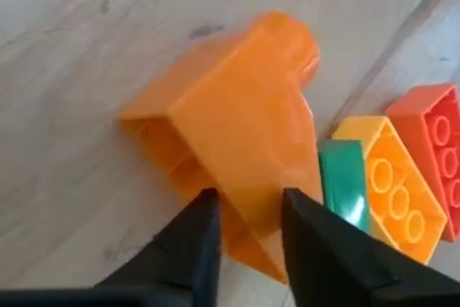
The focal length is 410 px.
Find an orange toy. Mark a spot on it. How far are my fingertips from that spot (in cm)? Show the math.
Where the fingertips would meet: pixel (248, 202), depth ~ 11.0 cm
Orange toy: pixel (409, 219), depth ~ 15.7 cm
Forward = object depth - fingertip depth = 15.7 - 11.0 = 4.7 cm
Right of the fingertips ~ 6.7 cm
Down from the fingertips ~ 1.5 cm
Distance = sqrt(forward**2 + right**2 + down**2) = sqrt(4.7**2 + 6.7**2 + 1.5**2) = 8.3 cm
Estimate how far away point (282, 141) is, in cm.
10.6
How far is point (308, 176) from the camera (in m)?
0.111
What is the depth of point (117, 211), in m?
0.114
